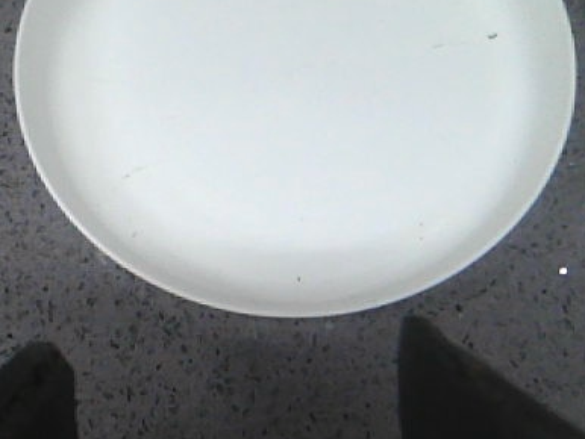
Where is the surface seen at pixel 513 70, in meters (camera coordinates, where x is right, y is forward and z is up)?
(0.075, 0.263, 0.051)

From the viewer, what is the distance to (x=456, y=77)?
26.5 centimetres

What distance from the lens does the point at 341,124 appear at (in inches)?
10.12

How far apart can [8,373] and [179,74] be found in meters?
0.18

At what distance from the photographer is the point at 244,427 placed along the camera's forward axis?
222 mm

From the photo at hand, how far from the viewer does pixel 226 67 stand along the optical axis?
0.870 feet

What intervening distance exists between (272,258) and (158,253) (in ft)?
0.12

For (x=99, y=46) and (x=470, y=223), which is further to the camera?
(x=99, y=46)

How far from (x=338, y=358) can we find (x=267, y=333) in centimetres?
2.3

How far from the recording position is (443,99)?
0.26m

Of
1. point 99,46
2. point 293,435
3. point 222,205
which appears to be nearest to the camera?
point 293,435

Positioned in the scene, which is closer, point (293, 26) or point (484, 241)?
point (484, 241)

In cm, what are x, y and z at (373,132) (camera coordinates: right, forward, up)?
(2.7, 25.6, 3.0)

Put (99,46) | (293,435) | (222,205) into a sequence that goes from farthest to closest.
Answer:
(99,46) > (222,205) > (293,435)

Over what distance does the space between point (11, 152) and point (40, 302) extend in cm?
5.7

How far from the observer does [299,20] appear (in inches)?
10.71

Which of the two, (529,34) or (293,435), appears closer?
(293,435)

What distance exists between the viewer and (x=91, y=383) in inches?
8.88

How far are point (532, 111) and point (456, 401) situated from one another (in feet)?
0.58

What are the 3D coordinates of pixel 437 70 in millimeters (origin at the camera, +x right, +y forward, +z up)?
(50, 266, 52)

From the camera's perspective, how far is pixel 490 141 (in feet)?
0.84

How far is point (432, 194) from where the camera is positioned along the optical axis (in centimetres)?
24.9

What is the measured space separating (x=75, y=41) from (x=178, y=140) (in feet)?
0.18
